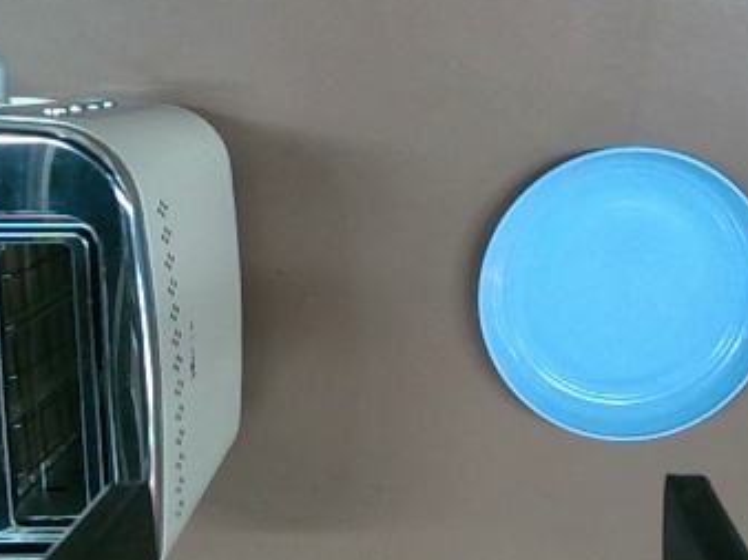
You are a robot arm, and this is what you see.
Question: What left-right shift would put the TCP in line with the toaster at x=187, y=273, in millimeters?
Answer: 136 mm to the left

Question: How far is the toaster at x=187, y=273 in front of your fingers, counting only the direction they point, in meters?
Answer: Roughly 0.278 m

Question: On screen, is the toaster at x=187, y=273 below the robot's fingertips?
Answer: No

